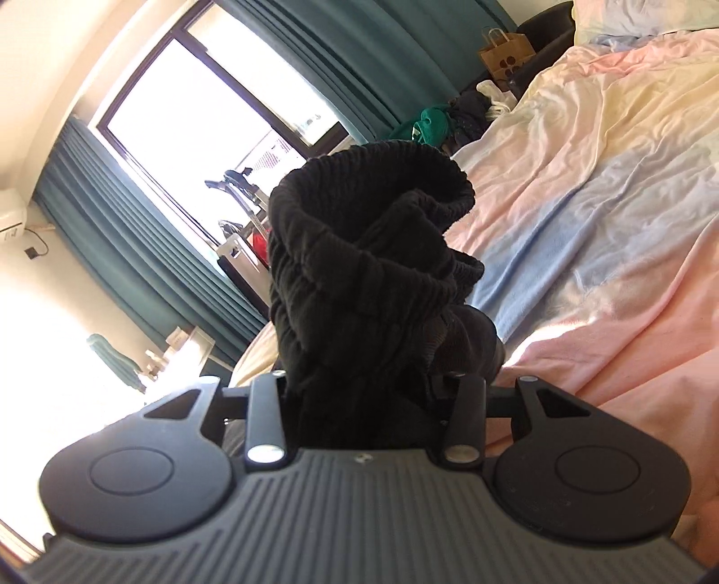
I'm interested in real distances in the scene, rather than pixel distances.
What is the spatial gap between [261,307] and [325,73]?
4.094 feet

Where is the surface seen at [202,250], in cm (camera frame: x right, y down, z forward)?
(-98.5, -17.2, 185.3)

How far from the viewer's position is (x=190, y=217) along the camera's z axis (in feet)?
6.60

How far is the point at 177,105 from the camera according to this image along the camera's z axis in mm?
1730

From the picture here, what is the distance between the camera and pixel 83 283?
1670 mm

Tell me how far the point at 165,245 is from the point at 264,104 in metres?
1.04

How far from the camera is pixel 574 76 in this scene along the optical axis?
59.0cm

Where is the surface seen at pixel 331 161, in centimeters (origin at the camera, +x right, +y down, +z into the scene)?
(-1.1, -3.8, 10.3)

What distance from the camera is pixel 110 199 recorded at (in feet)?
5.36

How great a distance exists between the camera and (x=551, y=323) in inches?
11.10

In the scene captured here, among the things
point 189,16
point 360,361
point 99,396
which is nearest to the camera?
point 360,361

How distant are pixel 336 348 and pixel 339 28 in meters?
1.97

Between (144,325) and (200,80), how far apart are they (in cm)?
167.9

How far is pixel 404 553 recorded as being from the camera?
0.113 ft

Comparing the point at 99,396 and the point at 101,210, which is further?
the point at 101,210

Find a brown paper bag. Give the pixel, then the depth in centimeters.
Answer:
[506, 54], 133.5 centimeters

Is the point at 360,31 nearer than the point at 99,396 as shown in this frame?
No

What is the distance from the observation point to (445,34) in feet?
4.97
